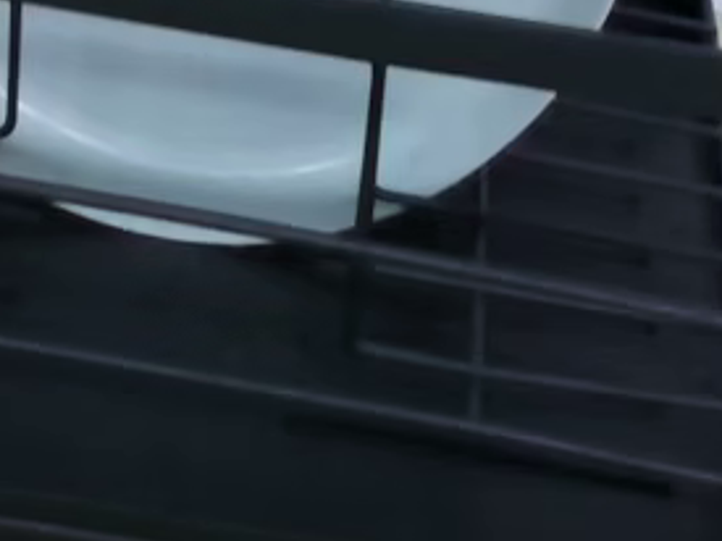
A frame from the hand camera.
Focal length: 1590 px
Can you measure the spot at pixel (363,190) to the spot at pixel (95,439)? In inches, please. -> 3.5 in.
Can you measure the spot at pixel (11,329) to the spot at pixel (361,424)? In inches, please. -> 3.2 in.
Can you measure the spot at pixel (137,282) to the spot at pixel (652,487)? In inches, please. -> 5.0 in.
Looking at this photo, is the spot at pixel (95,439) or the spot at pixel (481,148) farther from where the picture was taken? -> The spot at pixel (481,148).
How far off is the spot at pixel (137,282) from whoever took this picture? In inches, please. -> 14.8 in.
